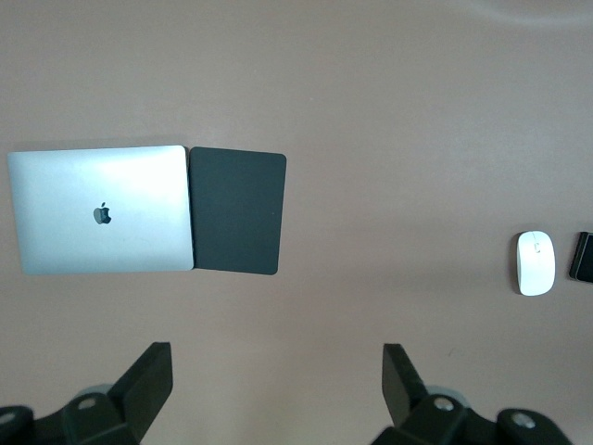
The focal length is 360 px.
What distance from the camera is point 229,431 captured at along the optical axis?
0.668 m

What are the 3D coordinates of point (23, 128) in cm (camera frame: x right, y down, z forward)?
(-46.8, -16.6, 60.3)

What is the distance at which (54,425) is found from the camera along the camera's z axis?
10.1 centimetres

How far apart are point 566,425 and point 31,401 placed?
992mm

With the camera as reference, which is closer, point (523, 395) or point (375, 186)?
point (375, 186)

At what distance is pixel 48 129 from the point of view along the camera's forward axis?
23.74 inches

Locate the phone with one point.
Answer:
(584, 257)

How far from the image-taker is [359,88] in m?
0.589

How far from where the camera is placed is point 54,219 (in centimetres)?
61.2

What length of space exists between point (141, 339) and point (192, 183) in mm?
300

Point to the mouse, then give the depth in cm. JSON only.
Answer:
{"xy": [536, 263], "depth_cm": 59.5}

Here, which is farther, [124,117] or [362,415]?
[362,415]

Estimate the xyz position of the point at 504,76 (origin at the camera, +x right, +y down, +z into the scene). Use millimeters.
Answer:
(337, -246, 585)

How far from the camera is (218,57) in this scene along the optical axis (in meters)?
0.586

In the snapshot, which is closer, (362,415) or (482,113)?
(482,113)

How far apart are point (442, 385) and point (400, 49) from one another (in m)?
0.591

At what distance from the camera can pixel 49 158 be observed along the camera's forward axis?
0.598m

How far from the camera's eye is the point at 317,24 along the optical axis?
57.8 centimetres

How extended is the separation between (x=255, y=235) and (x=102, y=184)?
0.271 metres
